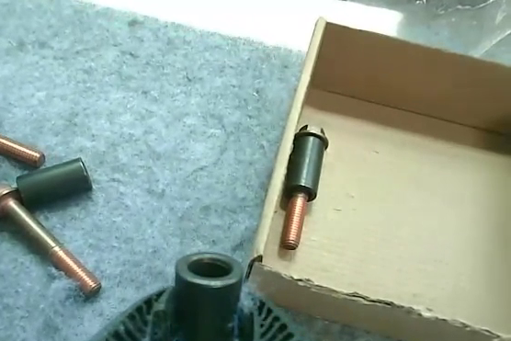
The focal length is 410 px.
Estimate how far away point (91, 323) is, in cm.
19.7
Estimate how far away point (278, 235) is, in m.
0.224
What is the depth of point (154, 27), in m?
0.293
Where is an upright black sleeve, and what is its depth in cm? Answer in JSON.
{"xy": [206, 317], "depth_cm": 11.4}
